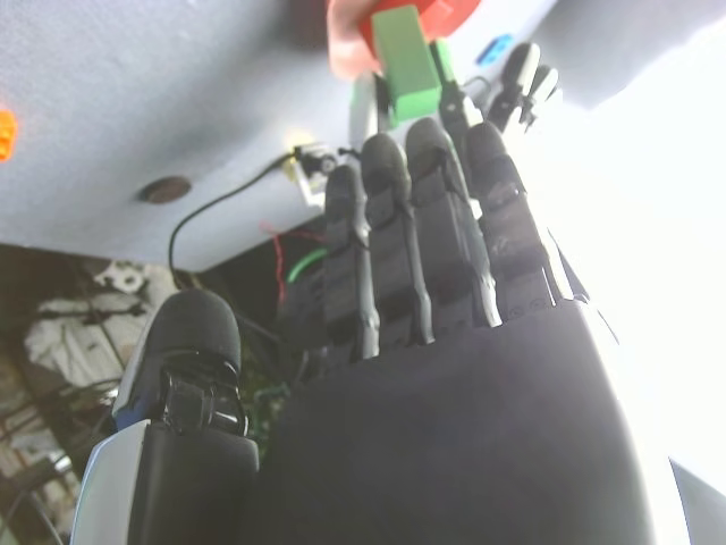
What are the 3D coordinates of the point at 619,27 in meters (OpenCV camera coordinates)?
(0.240, -0.272, 0.381)

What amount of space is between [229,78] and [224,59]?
21mm

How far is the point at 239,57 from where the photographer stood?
0.244 metres

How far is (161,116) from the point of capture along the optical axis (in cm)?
25.7

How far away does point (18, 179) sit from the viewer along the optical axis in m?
0.240

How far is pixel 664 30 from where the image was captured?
352 mm

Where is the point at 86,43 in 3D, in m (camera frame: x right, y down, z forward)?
(-0.148, -0.121, 0.178)

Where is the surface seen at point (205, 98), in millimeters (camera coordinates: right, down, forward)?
(-130, -136, 264)

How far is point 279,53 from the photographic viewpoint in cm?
25.9

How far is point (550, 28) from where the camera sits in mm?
438

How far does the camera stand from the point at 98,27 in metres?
0.173

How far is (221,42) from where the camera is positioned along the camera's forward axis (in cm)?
22.4

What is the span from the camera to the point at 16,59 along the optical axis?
16.6cm

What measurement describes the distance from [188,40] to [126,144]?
0.333 ft

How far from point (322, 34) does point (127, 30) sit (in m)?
0.127

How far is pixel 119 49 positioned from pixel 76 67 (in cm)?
2.3
